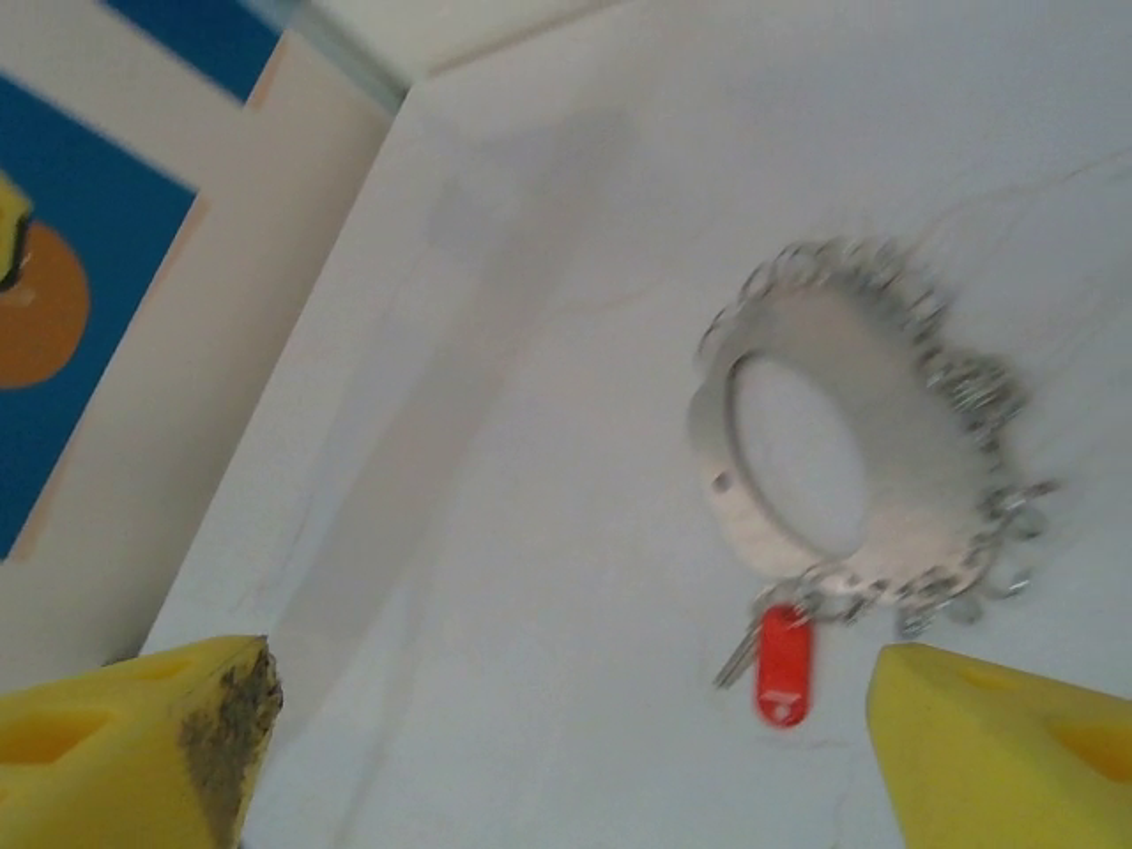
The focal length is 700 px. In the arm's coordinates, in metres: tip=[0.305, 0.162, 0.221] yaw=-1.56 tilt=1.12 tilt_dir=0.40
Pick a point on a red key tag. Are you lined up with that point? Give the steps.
Red key tag: pixel (784, 662)
Where the gripper would land if it went straight down: (950, 763)
Gap right in the image ≈ -0.054 m
Gap up in the image ≈ 0.040 m
Image right, in the arm's axes = (cos(yaw), sin(yaw)) = (cos(-1.56), sin(-1.56)) = (0.011, -1.000)
Image up, in the arm's axes = (-sin(yaw), cos(yaw)) = (1.000, 0.011)
Move = gap right · image right + gap up · image up = -0.054 · (0.011, -1.000) + 0.040 · (1.000, 0.011) = (0.039, 0.054) m
Goal = tip + move = (0.305, 0.162) + (0.039, 0.054) = (0.344, 0.216) m
Length of the move = √(0.039² + 0.054²) = 0.067 m
Lined up (within 0.02 m)? 0.067 ≥ 0.02, so no
